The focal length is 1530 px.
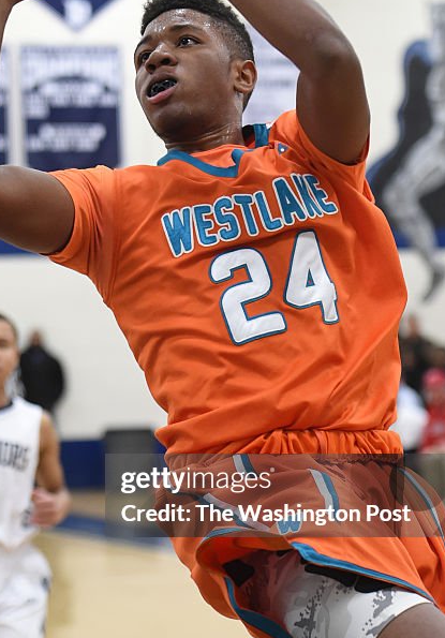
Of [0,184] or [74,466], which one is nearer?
[0,184]

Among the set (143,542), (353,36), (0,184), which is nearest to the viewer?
(0,184)

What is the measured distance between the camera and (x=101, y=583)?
10476mm

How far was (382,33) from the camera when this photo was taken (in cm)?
1735

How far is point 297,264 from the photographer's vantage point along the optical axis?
8.82ft

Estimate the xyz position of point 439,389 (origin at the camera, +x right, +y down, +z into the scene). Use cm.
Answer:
(173, 57, 1231)

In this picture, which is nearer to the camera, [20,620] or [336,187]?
[336,187]

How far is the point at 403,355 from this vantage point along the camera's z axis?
15.3m

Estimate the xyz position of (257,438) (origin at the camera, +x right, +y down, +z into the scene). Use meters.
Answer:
(0.06, 0.20, 2.60)

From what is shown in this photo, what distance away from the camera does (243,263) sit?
268 cm

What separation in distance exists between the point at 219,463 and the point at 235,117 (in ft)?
2.27

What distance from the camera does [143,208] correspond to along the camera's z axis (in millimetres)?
2771

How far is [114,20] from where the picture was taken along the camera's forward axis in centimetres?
1708

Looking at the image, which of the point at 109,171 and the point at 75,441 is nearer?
the point at 109,171

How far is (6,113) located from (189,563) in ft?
47.3

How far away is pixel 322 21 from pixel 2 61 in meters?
14.2

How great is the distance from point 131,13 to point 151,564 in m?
7.63

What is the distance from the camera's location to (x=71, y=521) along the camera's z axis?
14.4m

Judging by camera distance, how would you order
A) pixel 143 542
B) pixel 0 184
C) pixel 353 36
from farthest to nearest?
pixel 353 36 → pixel 143 542 → pixel 0 184

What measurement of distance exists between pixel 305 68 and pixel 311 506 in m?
0.73

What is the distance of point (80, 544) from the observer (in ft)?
41.4

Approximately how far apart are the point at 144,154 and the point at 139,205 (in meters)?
14.4

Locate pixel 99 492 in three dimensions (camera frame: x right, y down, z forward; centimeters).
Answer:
(-137, 193, 1700)
